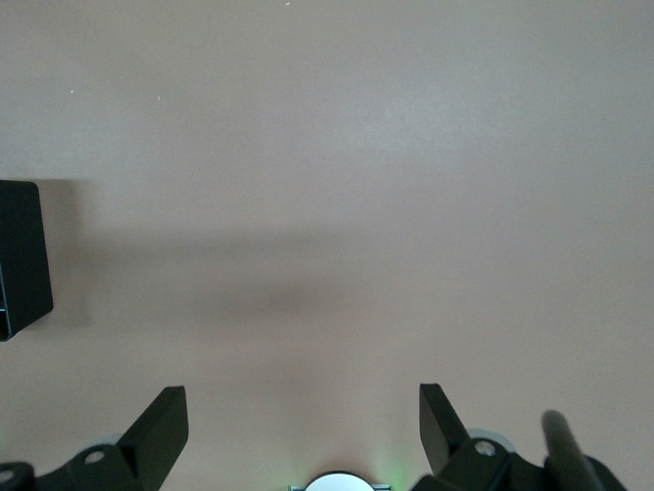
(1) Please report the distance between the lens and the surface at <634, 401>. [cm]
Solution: Approx. 67 cm.
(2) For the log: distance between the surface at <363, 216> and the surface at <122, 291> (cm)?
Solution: Approx. 43 cm.
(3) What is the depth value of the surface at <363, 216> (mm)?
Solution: Approx. 632 mm.
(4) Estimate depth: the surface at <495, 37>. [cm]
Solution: Approx. 57 cm.
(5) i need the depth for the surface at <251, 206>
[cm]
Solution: Approx. 64 cm.
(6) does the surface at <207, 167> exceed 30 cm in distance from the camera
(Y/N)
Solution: Y.
